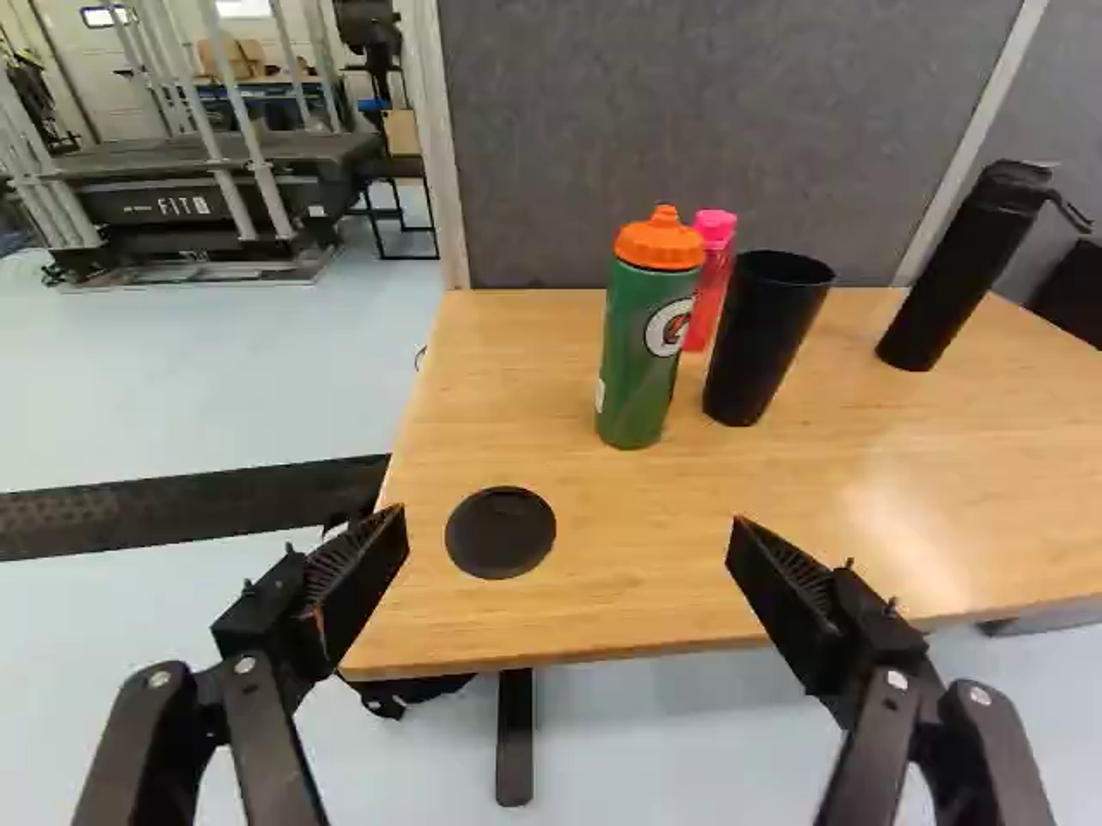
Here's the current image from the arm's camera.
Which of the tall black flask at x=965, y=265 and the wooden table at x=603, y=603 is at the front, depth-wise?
the wooden table

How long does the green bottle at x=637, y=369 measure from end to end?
217 millimetres

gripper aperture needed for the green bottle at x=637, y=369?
66 millimetres

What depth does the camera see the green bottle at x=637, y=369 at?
361 millimetres

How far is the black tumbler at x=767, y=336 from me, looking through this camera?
381 millimetres

